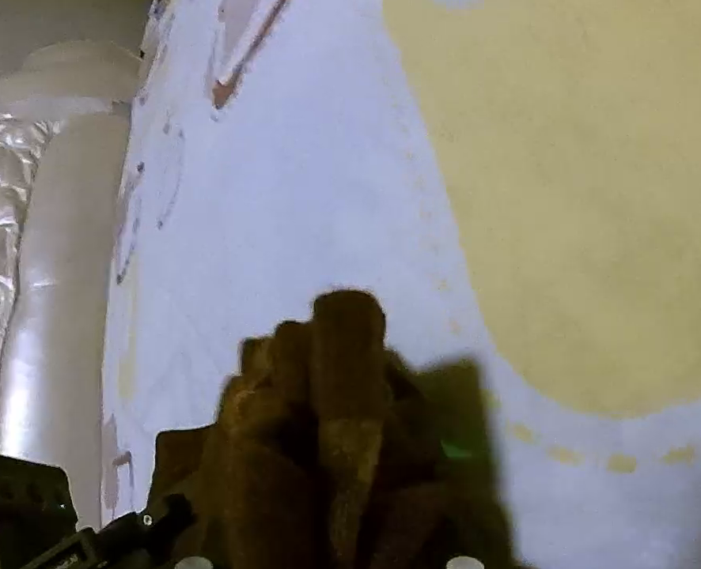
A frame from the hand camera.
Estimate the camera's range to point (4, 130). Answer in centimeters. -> Roughly 117.5 centimeters.
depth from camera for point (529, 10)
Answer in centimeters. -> About 10.7 centimeters from the camera.
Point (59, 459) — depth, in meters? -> I'd say 0.868 meters.
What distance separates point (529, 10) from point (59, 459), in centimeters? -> I'd say 110.7 centimeters.
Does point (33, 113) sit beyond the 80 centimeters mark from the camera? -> Yep.
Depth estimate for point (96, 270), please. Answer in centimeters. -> I'd estimate 109.1 centimeters.
